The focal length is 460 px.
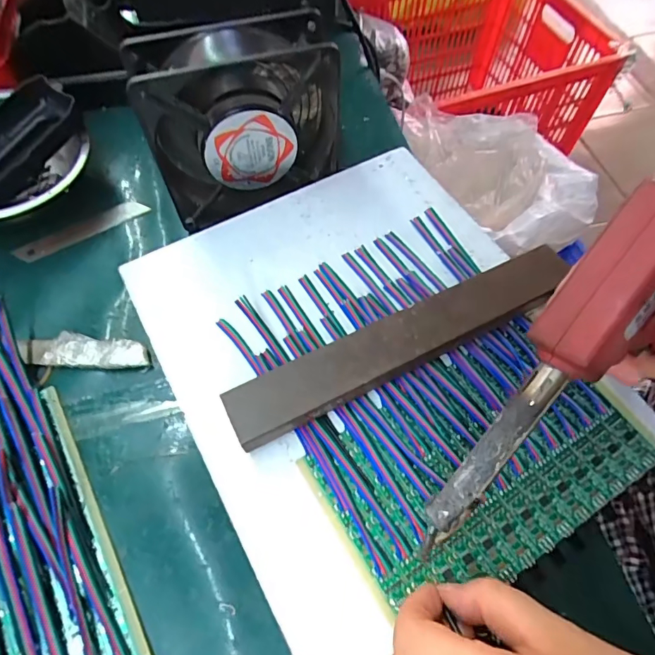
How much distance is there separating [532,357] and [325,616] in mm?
172

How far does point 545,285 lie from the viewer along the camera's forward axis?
259mm

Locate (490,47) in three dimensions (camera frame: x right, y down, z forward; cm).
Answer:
(53.2, -91.5, 150.4)

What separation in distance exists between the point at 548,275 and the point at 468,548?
15.5 cm

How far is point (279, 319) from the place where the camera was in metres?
0.266

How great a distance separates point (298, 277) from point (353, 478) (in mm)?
125

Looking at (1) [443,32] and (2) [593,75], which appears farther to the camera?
(1) [443,32]

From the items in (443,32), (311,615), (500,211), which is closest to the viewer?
(311,615)

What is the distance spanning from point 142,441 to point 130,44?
0.226m

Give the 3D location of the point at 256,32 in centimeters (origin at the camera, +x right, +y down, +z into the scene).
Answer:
(-4.1, -17.1, 26.6)

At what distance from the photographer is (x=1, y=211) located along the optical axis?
0.307 meters

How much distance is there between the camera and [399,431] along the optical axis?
0.240 metres

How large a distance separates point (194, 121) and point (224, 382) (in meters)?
0.155

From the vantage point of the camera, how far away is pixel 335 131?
0.992 feet

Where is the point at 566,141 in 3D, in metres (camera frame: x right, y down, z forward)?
(0.659, -0.513, 1.267)

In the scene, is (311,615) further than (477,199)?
No

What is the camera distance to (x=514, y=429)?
0.609ft

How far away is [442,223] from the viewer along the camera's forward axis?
0.301 meters

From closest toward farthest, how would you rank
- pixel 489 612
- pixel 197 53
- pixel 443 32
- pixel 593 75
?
pixel 489 612 < pixel 197 53 < pixel 593 75 < pixel 443 32

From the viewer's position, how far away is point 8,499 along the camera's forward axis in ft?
0.771

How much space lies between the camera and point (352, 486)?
227mm

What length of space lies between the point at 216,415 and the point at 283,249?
0.115 metres

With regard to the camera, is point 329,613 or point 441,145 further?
point 441,145
